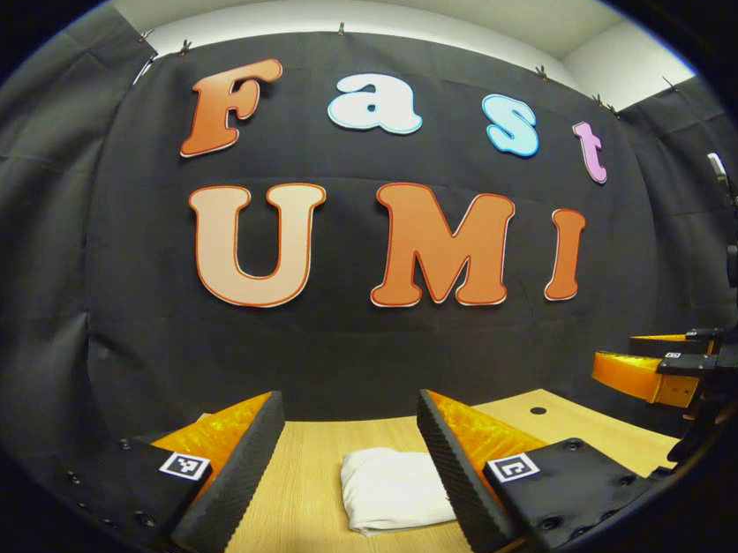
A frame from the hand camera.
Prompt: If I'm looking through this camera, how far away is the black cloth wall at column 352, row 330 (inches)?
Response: Around 22.9 in

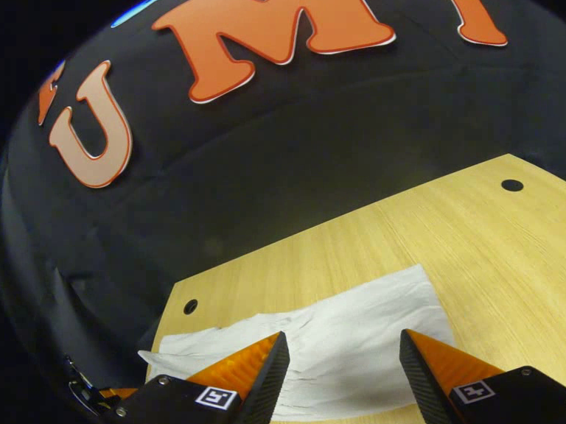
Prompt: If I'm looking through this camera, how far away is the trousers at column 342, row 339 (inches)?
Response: Around 10.7 in

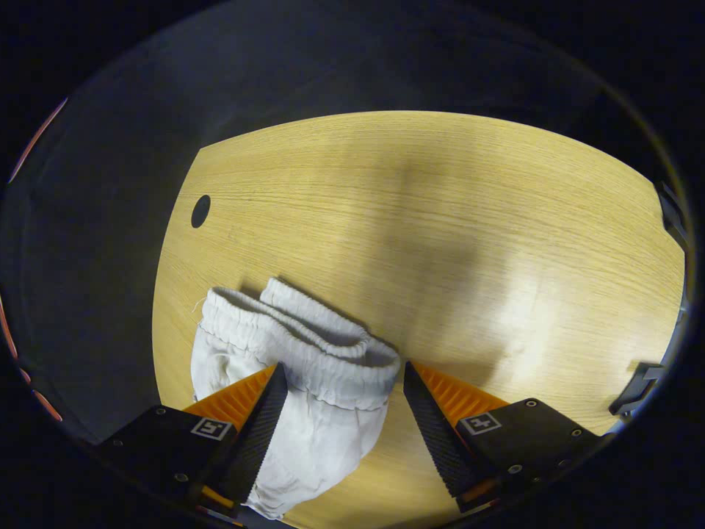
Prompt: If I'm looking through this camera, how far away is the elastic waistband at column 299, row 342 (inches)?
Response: Around 5.6 in

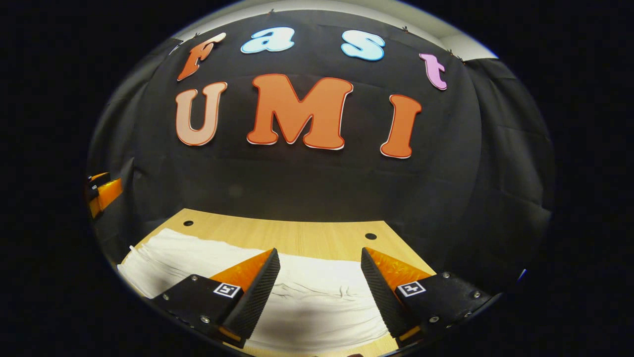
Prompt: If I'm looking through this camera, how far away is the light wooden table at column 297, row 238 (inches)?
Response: Around 23.0 in

